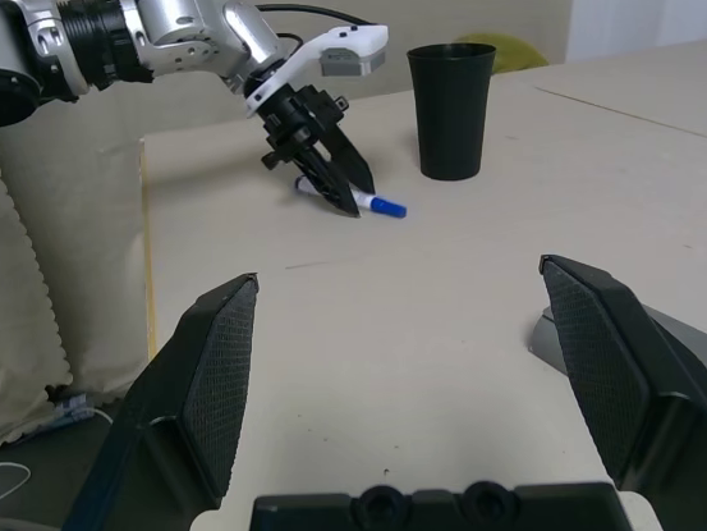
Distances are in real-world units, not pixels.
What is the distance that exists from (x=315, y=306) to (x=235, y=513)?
0.509 feet

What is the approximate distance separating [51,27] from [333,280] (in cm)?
27.9

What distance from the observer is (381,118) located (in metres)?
0.723

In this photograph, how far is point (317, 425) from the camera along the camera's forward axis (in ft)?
0.881

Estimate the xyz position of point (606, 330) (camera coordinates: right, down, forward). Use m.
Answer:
(0.049, 0.013, 0.096)

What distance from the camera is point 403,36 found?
1128 mm

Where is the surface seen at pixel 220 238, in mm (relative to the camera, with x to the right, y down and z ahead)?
(-118, -24, 450)

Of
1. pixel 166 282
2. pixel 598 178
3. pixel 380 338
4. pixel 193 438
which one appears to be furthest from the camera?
pixel 598 178

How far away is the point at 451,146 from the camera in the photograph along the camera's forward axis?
19.67 inches

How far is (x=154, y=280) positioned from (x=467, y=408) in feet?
0.870

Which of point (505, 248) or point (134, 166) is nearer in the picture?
point (505, 248)

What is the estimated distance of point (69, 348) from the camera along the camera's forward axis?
45.40 inches

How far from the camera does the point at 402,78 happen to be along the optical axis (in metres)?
1.177

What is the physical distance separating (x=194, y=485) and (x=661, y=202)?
1.604 ft

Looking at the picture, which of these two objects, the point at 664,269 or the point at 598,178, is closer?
the point at 664,269

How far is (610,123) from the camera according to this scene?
63.9 centimetres

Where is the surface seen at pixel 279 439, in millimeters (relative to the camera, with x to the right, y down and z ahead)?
(-38, 90, 263)

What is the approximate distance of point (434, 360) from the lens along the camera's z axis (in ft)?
0.995

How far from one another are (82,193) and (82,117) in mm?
156

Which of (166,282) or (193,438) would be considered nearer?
(193,438)

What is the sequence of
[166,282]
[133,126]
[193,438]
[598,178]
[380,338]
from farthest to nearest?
1. [133,126]
2. [598,178]
3. [166,282]
4. [380,338]
5. [193,438]

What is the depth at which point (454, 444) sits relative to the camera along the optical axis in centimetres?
25.1

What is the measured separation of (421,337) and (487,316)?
0.161 feet
